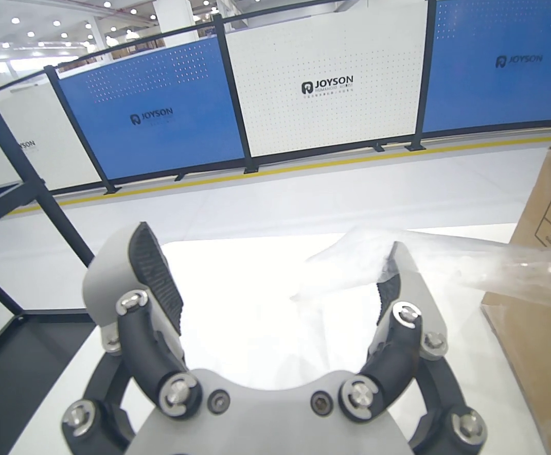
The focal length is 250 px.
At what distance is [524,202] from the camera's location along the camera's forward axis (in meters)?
1.310

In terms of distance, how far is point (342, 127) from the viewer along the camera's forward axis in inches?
81.74

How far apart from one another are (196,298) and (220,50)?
6.656 ft

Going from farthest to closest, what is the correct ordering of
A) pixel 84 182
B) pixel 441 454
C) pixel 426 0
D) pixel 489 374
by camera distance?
pixel 84 182, pixel 426 0, pixel 489 374, pixel 441 454

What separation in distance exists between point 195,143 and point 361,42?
1.499 m

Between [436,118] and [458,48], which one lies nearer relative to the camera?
[458,48]

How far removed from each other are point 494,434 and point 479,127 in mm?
2654

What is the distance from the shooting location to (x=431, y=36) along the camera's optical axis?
169.5cm

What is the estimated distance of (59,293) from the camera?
1.259 metres

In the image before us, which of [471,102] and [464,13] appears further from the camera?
[471,102]

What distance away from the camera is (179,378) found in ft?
0.206

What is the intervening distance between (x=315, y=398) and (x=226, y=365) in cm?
20.2

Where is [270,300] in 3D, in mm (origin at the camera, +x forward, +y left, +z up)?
(285, 5, -85)

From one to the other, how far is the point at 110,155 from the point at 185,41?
120.3 cm

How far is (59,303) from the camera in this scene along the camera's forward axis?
119.4 centimetres

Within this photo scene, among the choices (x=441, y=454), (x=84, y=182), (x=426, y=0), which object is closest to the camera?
(x=441, y=454)

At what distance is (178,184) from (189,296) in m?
2.203

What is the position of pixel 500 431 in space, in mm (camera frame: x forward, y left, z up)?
(154, -159, -144)

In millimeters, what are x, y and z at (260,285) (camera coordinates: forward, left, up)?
(307, 18, -72)

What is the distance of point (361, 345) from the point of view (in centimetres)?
22.7

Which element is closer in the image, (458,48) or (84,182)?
(458,48)

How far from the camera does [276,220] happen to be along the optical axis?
155.5 centimetres

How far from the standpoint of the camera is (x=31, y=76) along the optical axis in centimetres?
172.7
